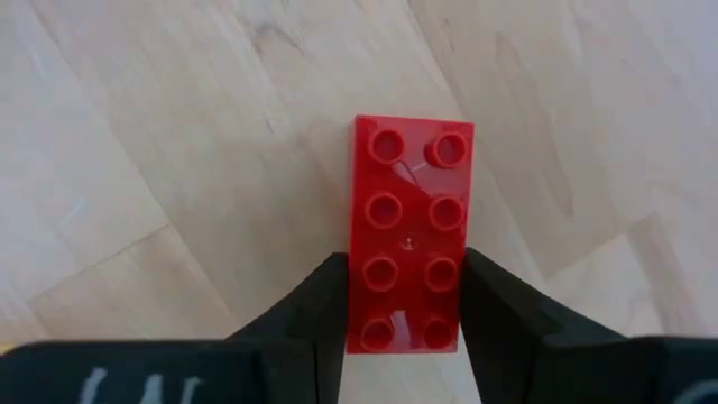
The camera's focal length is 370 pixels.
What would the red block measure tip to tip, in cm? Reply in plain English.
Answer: About 5.8 cm.
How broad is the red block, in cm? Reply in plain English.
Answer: About 2.9 cm across.
